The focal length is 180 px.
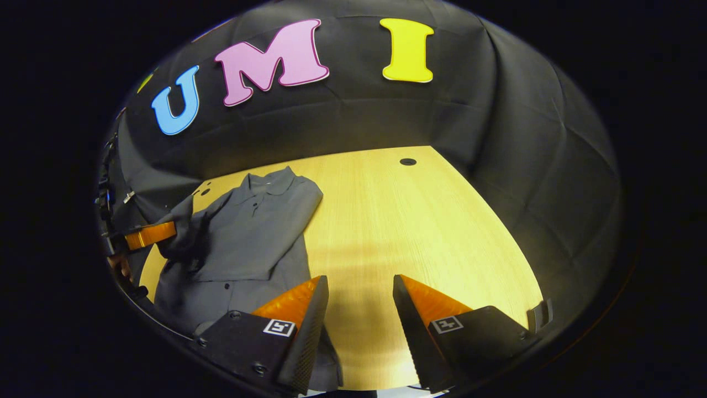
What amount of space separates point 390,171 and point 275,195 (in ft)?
1.124

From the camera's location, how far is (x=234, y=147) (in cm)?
54.9

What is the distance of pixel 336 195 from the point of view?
17.12 inches

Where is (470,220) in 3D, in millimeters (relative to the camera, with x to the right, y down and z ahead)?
(240, 39, 307)

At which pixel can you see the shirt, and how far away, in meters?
[248, 232], 0.344 meters

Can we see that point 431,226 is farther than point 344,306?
Yes

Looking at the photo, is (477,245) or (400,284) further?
(477,245)

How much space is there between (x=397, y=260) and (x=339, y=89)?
20.72 inches

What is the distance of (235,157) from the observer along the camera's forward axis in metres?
0.593

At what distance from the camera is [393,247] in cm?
29.0

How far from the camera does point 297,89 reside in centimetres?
40.3

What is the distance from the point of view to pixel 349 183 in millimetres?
476

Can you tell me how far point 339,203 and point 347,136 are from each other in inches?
12.49

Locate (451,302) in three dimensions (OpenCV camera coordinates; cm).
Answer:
(6.3, 7.3, 8.5)

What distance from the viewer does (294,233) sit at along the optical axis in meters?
0.323

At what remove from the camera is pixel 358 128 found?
21.90 inches

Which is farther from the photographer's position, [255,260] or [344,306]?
[255,260]

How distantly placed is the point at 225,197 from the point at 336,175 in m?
0.390
